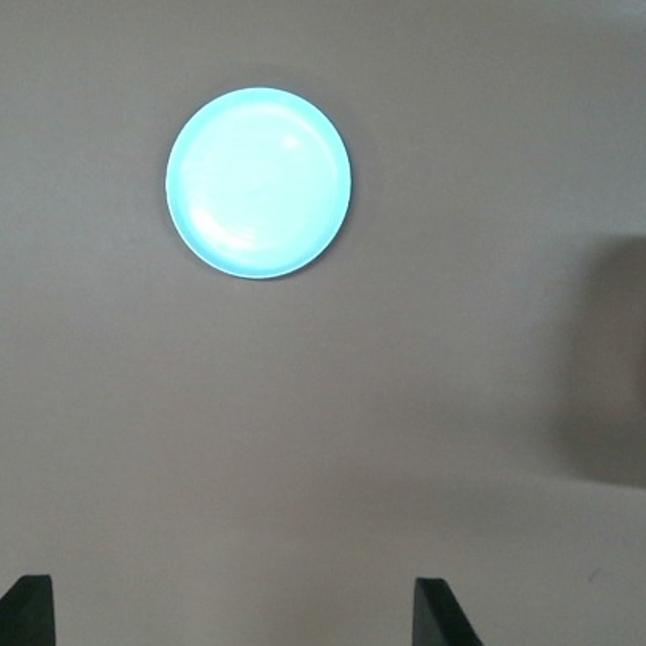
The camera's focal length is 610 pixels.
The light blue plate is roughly 7 inches across.
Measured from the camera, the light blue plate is 24 inches away.
